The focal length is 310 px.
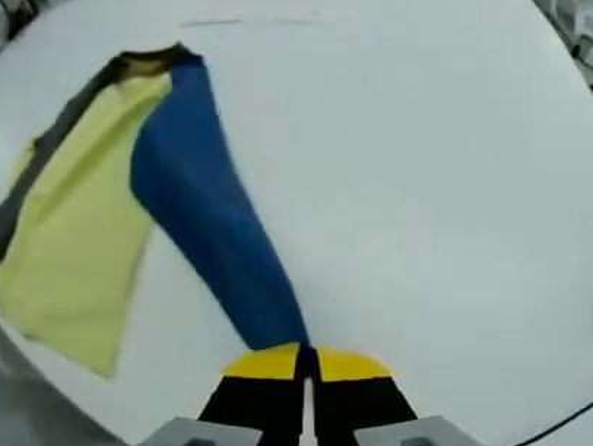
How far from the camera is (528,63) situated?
0.330 meters

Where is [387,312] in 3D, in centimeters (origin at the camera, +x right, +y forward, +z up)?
(6.5, 21.1, -6.5)

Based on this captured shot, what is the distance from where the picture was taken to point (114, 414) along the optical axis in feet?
0.624

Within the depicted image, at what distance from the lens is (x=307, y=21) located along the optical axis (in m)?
0.412

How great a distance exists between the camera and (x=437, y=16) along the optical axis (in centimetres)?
39.8

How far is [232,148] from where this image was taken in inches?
11.79

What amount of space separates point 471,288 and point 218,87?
0.351 m

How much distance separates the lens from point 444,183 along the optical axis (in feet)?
0.832

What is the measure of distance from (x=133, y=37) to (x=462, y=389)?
0.744 metres

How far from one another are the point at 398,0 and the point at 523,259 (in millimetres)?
490

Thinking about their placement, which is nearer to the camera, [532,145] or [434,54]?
[532,145]

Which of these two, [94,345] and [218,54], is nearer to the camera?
[94,345]

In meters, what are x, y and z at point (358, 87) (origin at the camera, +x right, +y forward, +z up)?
(0.070, 0.323, 0.154)

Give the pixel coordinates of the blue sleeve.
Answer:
[211, 209]

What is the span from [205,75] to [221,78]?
2.4 cm

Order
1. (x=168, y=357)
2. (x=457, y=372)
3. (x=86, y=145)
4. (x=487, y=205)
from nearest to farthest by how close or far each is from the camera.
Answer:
(x=457, y=372) < (x=168, y=357) < (x=487, y=205) < (x=86, y=145)

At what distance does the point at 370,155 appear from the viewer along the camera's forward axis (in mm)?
276

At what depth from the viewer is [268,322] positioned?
0.463 feet
